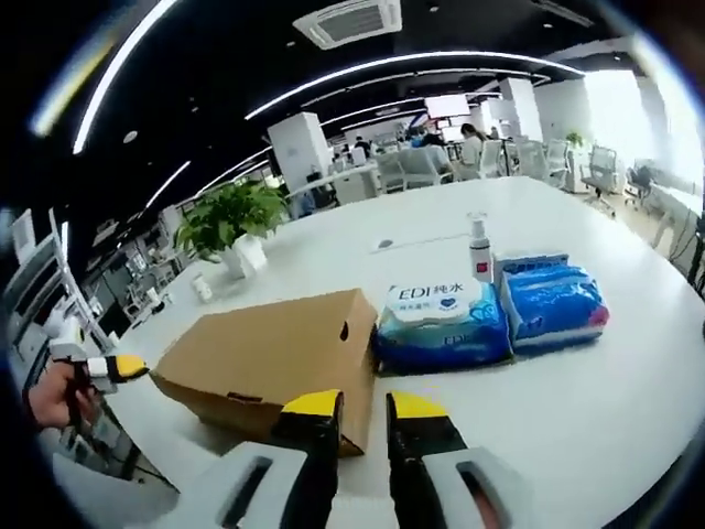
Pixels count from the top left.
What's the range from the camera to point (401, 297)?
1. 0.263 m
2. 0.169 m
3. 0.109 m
1

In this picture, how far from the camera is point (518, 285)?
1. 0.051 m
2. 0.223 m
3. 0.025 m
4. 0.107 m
2

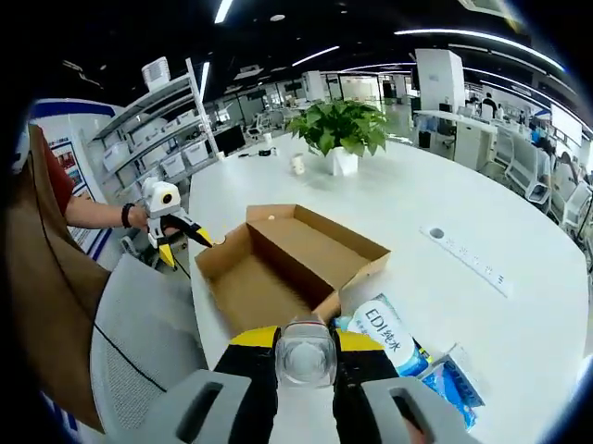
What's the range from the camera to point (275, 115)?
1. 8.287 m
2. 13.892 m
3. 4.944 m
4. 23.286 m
3

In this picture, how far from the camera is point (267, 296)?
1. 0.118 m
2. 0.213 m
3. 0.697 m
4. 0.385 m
4

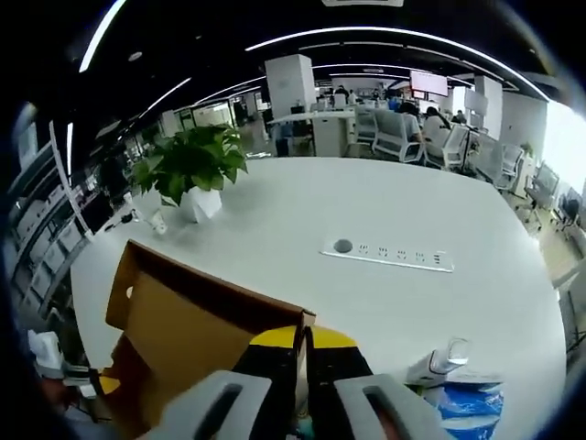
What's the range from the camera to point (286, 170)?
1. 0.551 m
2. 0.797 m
2

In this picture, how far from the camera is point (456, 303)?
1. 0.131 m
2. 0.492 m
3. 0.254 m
3

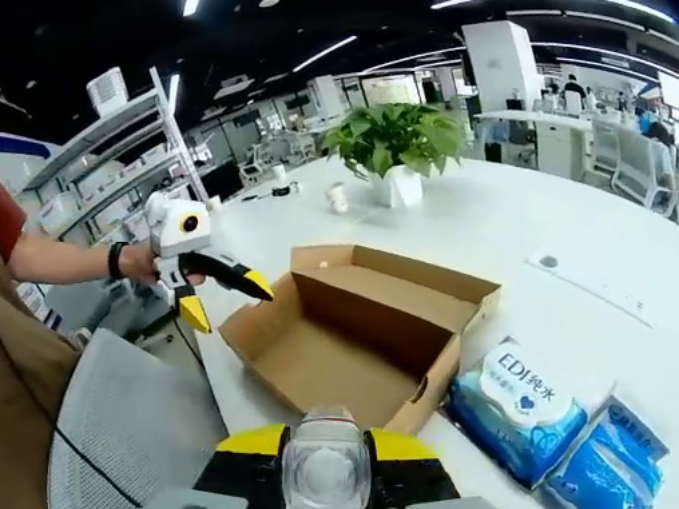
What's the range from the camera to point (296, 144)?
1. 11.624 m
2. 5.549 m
2

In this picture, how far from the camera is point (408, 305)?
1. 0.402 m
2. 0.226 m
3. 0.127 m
1

